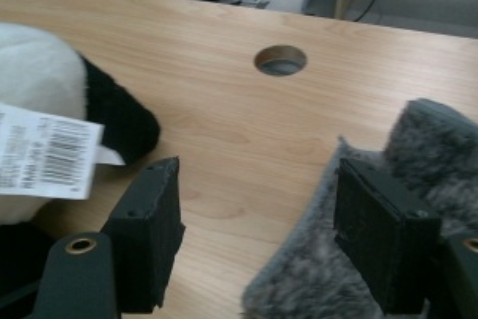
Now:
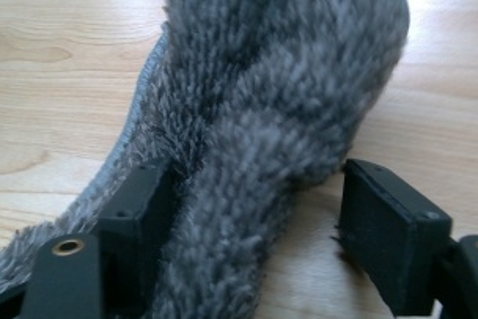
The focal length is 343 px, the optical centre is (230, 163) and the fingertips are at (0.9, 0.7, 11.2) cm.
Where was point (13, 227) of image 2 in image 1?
[226, 256]
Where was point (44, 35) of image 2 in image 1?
[226, 121]
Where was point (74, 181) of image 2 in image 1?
[266, 233]
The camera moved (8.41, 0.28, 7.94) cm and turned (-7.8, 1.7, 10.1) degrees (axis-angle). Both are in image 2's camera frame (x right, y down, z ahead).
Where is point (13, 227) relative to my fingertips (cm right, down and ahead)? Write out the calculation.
Same point in image 1: (226, 256)
Lens distortion: small
Corrected for the turn = (226, 256) rotated by (7.8, -1.7, -10.1) degrees = (228, 208)
Shift in x = 228 − 13 = 215 px
Pixels from centre = 228 − 230 = -2 px
Depth = (focal length × move right − pixels from centre × move ahead) ÷ shift = (343 × 8.41 − (-2) × 7.94) ÷ 215 = (2884.63 − (-15.88)) ÷ 215 = 2900.51 ÷ 215 = 13.5 cm
Right of the camera = (x − centre x) × depth ÷ focal length = (13 − 230) × 13.5 ÷ 343 = -8.5 cm
Down from the camera = (y − centre y) × depth ÷ focal length = (227 − 163) × 13.5 ÷ 343 = 2.5 cm
Offset = (right, down, depth) − fingertips = (-8.5, 2.5, 13.5) − (0.9, 0.7, 11.2) = (-9.4, 1.8, 2.3) cm
If I closed now, would that point be between the fingertips? no
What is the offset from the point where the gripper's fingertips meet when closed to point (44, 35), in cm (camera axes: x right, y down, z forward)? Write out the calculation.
Same point in image 1: (226, 121)
Lens distortion: small
Corrected for the turn = (226, 121) rotated by (7.8, -1.7, -10.1) degrees = (204, 75)
Shift in x = 204 − 44 = 160 px
Pixels from centre = 204 − 230 = -26 px
Depth = (focal length × move right − pixels from centre × move ahead) ÷ shift = (343 × 8.41 − (-26) × 7.94) ÷ 160 = (2884.63 − (-206.44)) ÷ 160 = 3091.07 ÷ 160 = 19.3 cm
Right of the camera = (x − centre x) × depth ÷ focal length = (44 − 230) × 19.3 ÷ 343 = -10.5 cm
Down from the camera = (y − centre y) × depth ÷ focal length = (35 − 163) × 19.3 ÷ 343 = -7.2 cm
Offset = (right, down, depth) − fingertips = (-10.5, -7.2, 19.3) − (0.9, 0.7, 11.2) = (-11.4, -7.9, 8.1) cm
If I closed now, would that point be between the fingertips? no
